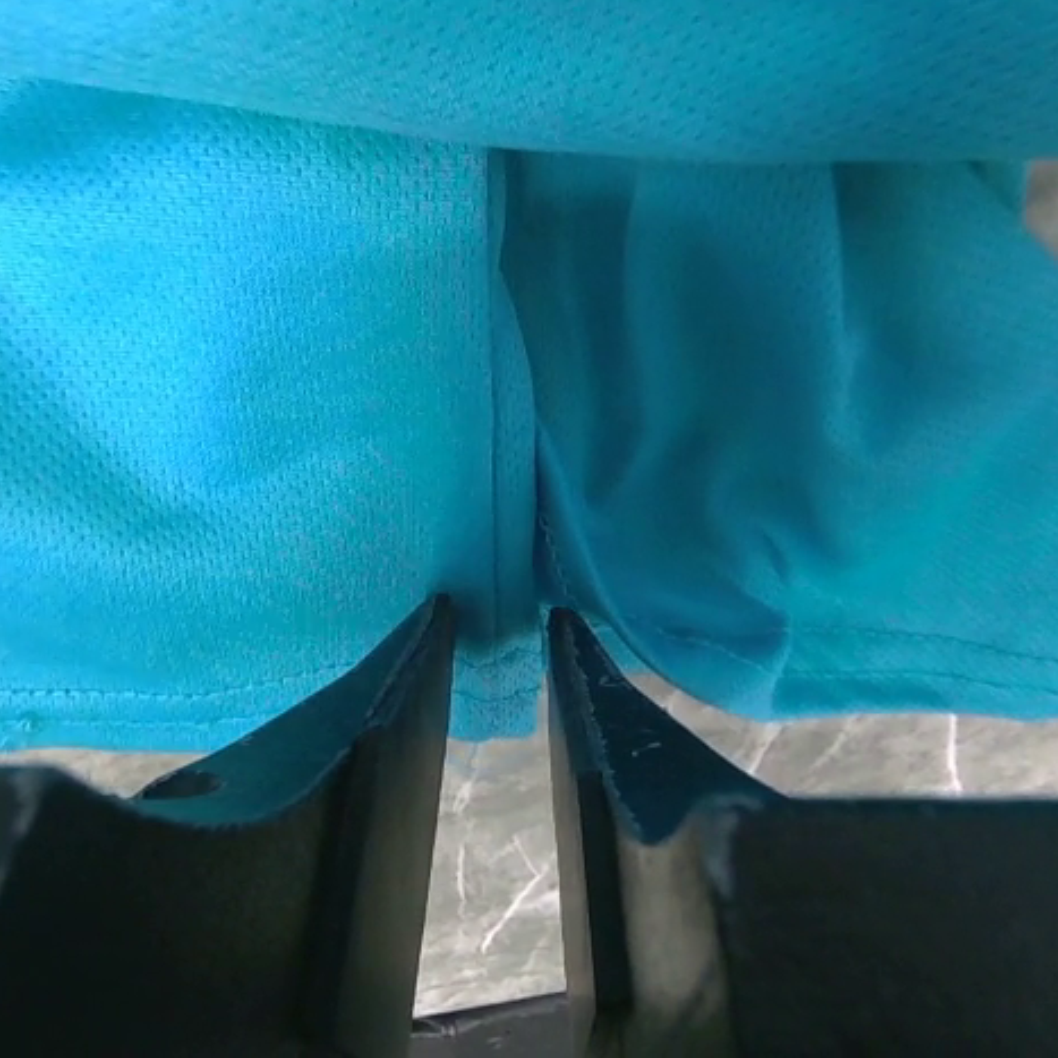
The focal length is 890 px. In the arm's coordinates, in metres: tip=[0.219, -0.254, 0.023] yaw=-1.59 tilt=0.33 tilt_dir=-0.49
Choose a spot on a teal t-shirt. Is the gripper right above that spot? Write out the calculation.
Teal t-shirt: at (220, 379)
Where the gripper would land: (498, 625)
Offset right in the image ≈ -0.036 m
Offset up in the image ≈ 0.048 m
Image right, in the arm's axes = (cos(yaw), sin(yaw)) = (cos(-1.59), sin(-1.59)) = (-0.019, -1.000)
Image up, in the arm's axes = (-sin(yaw), cos(yaw)) = (1.000, -0.019)
Move = offset right × image right + offset up × image up = -0.036 × (-0.019, -1.000) + 0.048 × (1.000, -0.019) = (0.049, 0.035) m
Target = tip + move = (0.219, -0.254) + (0.049, 0.035) = (0.268, -0.219) m
Length of the move = √(0.049² + 0.035²) = 0.060 m
Lined up (within 0.02 m)? 0.060 ≥ 0.02, so no
